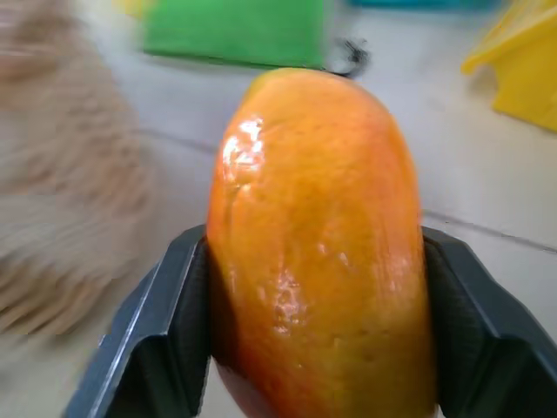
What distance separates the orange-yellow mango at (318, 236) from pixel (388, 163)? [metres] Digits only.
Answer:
0.022
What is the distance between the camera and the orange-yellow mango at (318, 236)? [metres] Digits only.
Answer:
0.063
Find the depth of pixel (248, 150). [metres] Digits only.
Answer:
0.074
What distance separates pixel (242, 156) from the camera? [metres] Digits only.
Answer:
0.073
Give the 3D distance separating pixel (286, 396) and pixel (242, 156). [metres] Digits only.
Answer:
0.048
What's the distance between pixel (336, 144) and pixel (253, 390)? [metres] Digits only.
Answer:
0.051
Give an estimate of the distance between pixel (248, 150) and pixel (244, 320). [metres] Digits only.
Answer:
0.035
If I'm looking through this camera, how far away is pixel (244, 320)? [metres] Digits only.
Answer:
0.066
